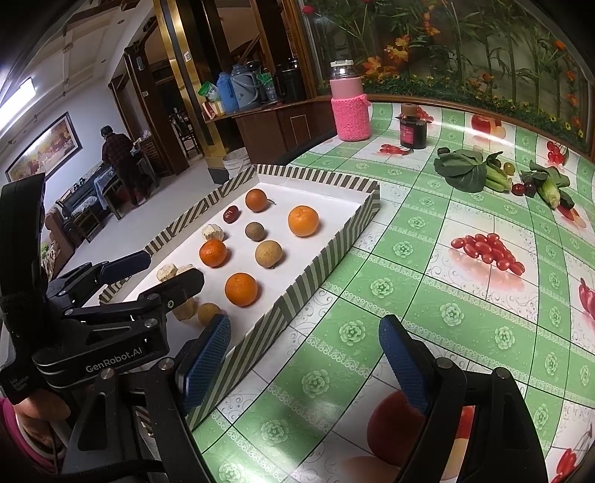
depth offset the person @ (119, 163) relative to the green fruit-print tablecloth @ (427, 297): 2070 mm
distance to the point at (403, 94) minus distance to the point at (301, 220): 676 mm
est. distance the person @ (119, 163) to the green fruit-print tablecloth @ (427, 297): 3668 mm
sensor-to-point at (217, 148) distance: 1929 mm
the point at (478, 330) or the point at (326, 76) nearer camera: the point at (478, 330)
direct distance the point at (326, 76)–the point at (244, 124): 677 mm
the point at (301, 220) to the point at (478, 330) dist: 202 mm
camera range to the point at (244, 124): 1427 mm
